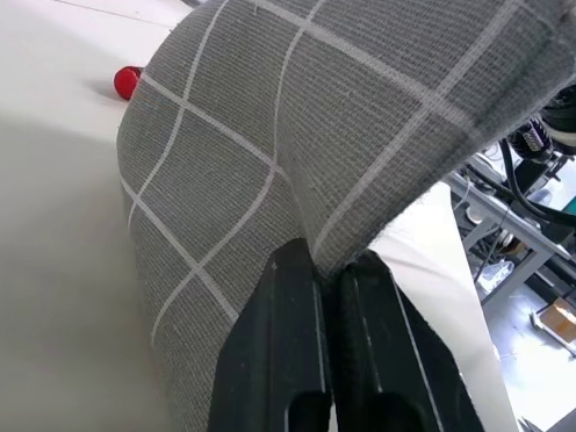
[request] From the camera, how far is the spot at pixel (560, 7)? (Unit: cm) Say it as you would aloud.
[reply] seven centimetres
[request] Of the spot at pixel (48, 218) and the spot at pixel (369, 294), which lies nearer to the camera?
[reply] the spot at pixel (369, 294)
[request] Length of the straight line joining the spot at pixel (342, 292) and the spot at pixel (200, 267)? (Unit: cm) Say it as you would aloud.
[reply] six centimetres
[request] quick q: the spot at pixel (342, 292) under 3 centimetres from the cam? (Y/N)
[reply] N
